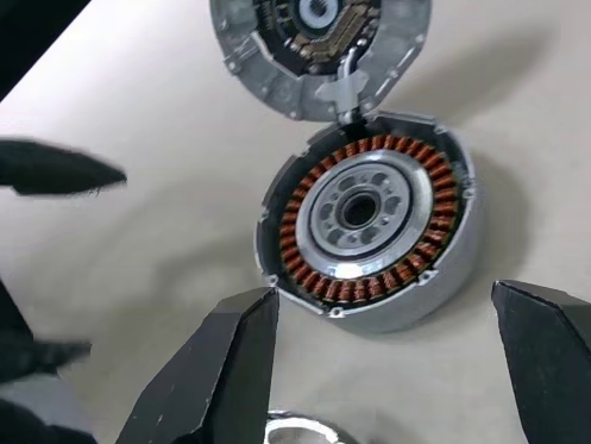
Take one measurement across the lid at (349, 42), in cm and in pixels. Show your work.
Actual size ~ 8.5 cm
Opposite edges: (220, 42), (423, 42)
Size in pixels = 423 - 220 = 203 px
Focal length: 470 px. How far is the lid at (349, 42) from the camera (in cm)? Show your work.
Depth = focal length * actual size / size in pixels = 470 * 8.5 / 203 = 19.7 cm
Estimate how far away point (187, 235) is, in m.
0.26
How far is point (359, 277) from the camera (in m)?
0.17
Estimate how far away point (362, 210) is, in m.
0.18
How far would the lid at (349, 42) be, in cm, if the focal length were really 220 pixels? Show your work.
Depth = focal length * actual size / size in pixels = 220 * 8.5 / 203 = 9.2 cm
